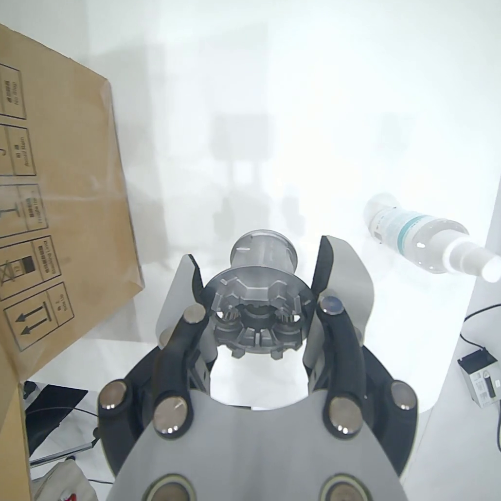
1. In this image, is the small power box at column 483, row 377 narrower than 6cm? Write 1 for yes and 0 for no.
0
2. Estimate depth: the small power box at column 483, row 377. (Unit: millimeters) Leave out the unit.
865
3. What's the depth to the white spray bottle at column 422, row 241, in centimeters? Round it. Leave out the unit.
17
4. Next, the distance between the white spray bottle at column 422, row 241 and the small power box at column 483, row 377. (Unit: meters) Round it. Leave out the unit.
1.15
